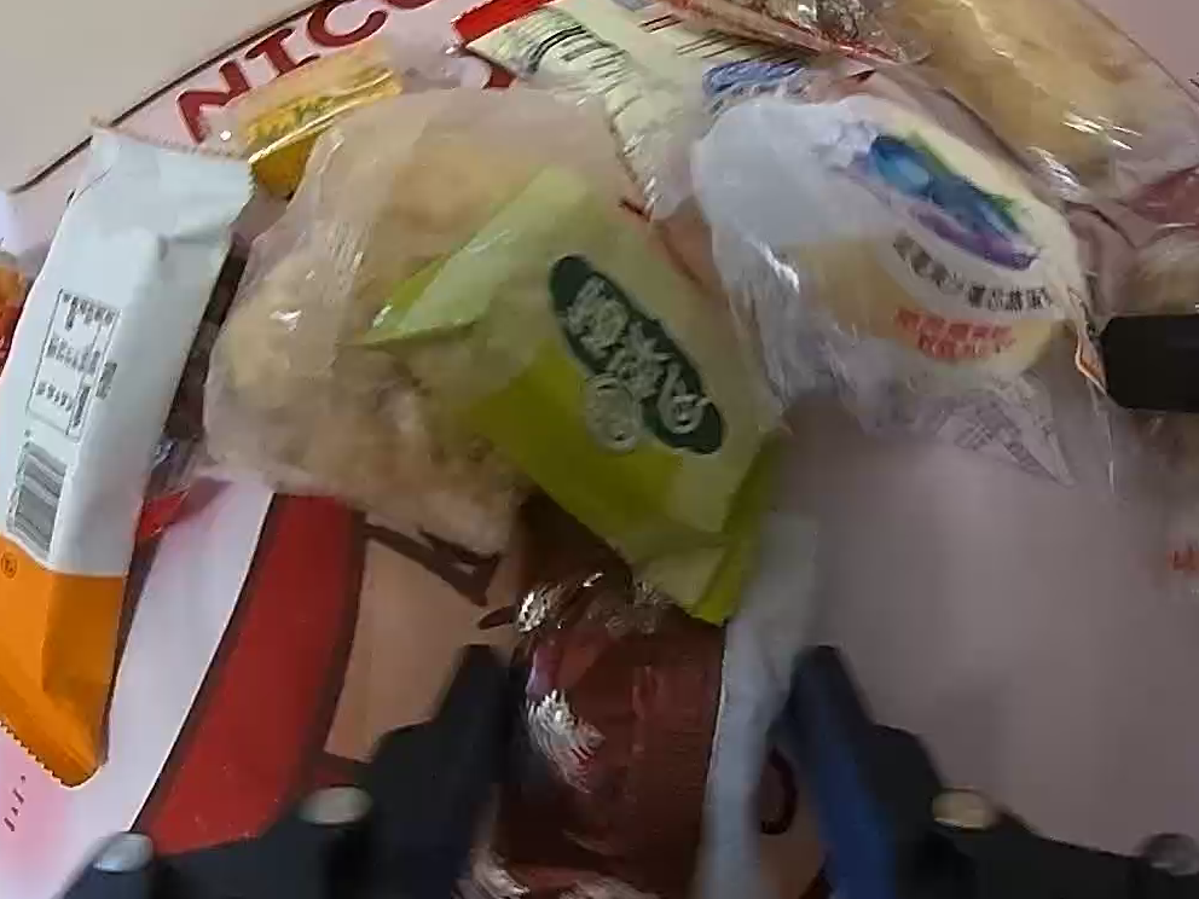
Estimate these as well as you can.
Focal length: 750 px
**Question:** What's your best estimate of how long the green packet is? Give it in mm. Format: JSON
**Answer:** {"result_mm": 62}

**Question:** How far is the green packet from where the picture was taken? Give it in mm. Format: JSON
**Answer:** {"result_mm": 97}

